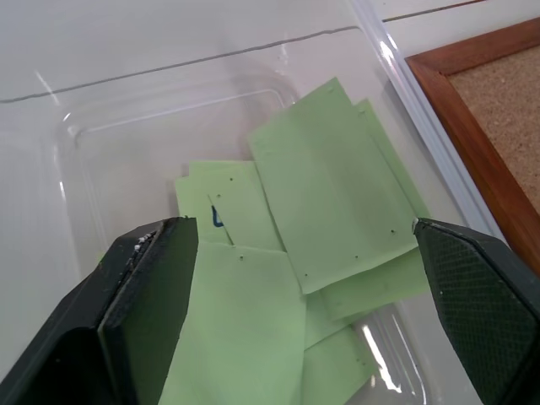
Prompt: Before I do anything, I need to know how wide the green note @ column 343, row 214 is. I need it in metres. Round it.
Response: 0.05 meters

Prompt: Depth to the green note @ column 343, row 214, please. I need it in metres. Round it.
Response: 0.14 meters

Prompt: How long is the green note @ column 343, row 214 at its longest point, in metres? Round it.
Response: 0.08 meters

